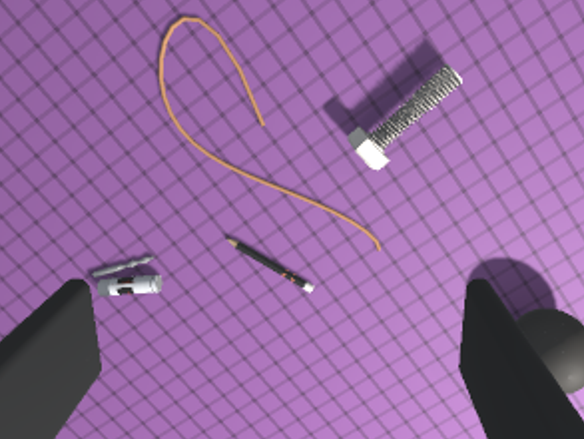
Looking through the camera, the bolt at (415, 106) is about 33.4cm away.
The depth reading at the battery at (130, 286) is 41.5cm.
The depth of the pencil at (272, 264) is 40.5cm.
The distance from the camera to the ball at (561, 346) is 35.0cm.
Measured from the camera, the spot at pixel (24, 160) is 40.0cm away.
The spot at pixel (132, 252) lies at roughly 42.0cm from the camera.
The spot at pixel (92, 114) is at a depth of 38.1cm.
